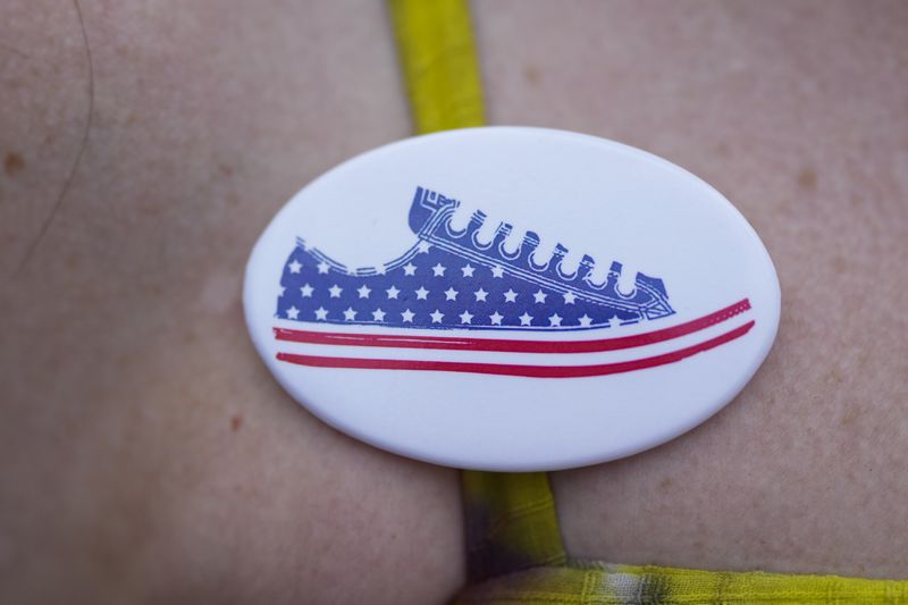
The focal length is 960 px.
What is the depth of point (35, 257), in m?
0.13
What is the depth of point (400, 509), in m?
0.13
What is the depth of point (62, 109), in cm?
13.0
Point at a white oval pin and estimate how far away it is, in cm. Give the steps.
Pixel: (512, 300)
Edge pixels: (244, 295), (775, 304)
Apparent size = √((775 - 244)² + (304 - 295)²) = 531 px
Real size ≈ 6.9 cm
Distance = focal length × real size / apparent size = 960 × 6.9 / 531 = 12.5 cm
